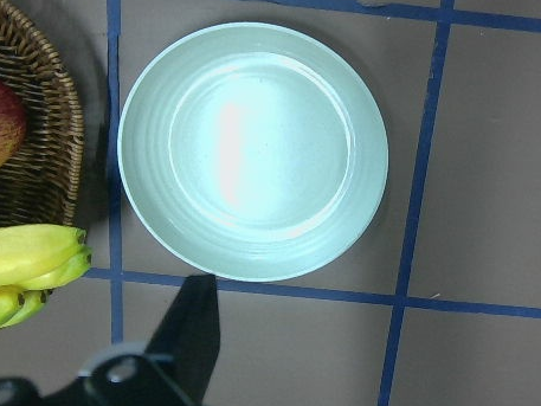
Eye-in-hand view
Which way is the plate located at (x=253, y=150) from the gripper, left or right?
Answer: That's left.
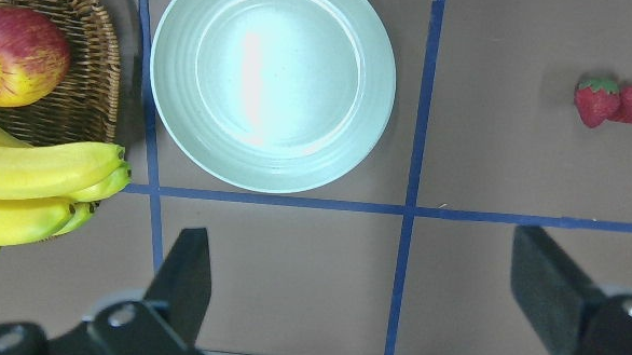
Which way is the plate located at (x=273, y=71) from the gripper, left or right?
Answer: That's left.
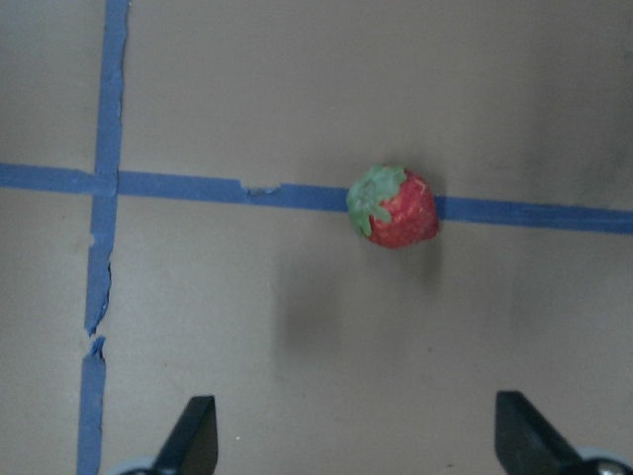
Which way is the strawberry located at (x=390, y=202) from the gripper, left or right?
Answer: That's right.
